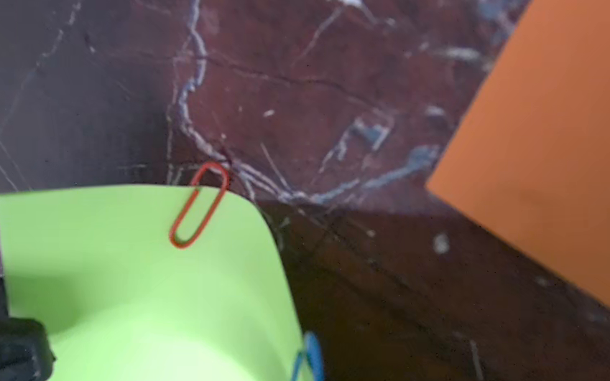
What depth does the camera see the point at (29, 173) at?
5.9 in
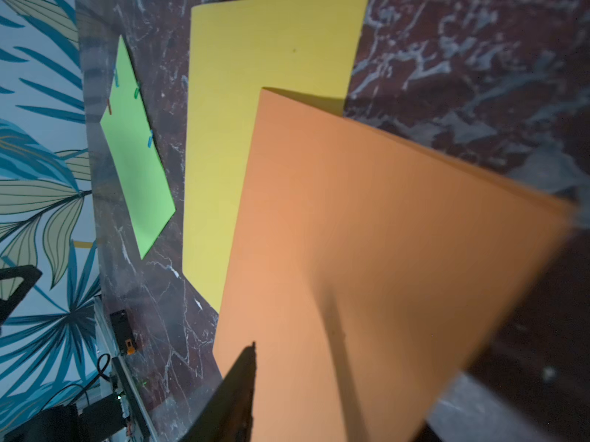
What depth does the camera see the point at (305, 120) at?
4.9 in
